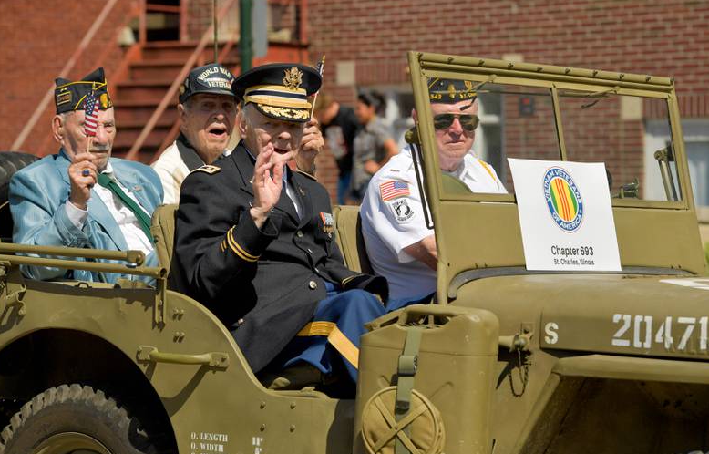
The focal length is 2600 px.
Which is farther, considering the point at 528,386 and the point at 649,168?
the point at 649,168

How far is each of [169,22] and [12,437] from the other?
24148 millimetres

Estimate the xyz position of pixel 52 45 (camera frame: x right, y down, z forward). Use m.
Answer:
(-4.09, -2.46, 35.25)

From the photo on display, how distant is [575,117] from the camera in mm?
10164

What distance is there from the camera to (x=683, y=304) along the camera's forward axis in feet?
24.4

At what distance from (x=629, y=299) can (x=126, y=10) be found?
1120 inches

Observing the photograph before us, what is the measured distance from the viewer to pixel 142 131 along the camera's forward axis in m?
29.0

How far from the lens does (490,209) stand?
8.73m

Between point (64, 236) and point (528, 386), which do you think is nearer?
point (528, 386)

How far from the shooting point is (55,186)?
34.8ft

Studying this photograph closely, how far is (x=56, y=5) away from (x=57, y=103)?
2404 centimetres

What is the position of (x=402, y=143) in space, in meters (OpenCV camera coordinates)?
(0.49, -0.85, 26.44)

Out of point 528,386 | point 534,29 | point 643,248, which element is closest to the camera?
point 528,386

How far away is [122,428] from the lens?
941cm

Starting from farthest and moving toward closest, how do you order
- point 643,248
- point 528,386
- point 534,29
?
point 534,29
point 643,248
point 528,386

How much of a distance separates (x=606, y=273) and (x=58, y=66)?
88.6 ft

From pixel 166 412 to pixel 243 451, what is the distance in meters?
0.78

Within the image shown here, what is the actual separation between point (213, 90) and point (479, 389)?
4.99m

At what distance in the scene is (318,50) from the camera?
103 feet

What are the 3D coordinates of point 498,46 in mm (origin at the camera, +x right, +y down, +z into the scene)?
(1605, -2022, 29109)

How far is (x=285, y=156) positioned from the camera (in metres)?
9.11

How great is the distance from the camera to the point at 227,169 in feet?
31.4
